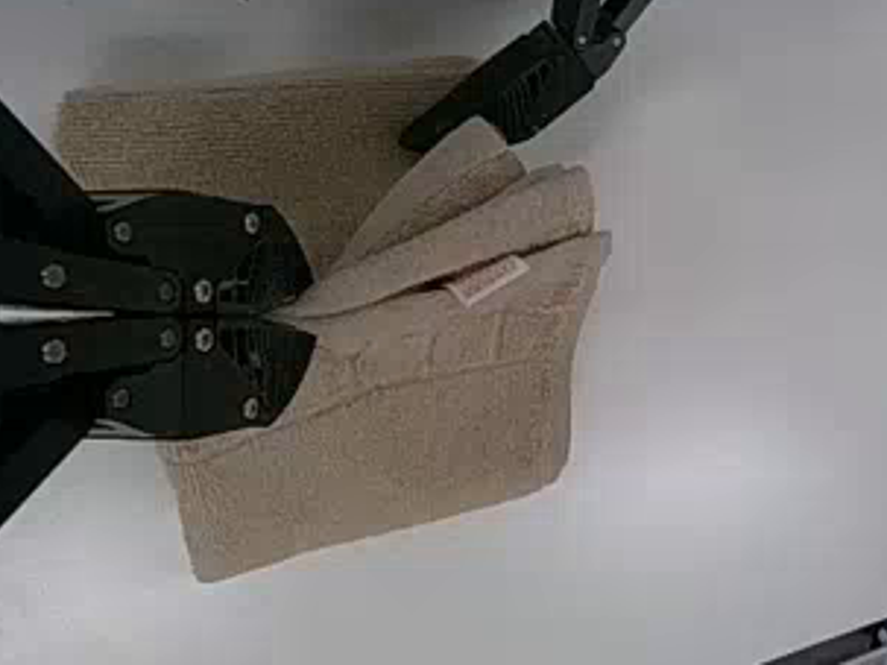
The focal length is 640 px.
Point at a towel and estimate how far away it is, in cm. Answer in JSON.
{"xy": [417, 437], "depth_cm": 30.1}
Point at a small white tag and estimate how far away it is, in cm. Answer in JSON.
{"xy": [481, 282], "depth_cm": 26.2}
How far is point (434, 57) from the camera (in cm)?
28.2
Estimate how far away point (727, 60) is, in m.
0.33
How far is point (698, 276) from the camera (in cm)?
36.4
